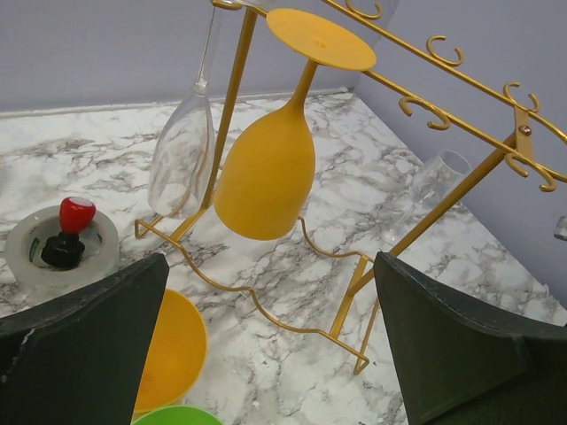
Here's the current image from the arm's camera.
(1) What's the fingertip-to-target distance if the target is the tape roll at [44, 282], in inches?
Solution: 12.8
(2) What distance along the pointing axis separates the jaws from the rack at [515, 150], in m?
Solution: 0.100
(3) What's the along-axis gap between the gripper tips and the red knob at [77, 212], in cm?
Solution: 16.7
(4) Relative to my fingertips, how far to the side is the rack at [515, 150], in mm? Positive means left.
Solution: -160
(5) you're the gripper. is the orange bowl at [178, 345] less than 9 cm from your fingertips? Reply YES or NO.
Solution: NO
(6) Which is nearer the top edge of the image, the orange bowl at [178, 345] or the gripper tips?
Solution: the gripper tips
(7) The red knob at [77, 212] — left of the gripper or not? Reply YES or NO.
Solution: YES
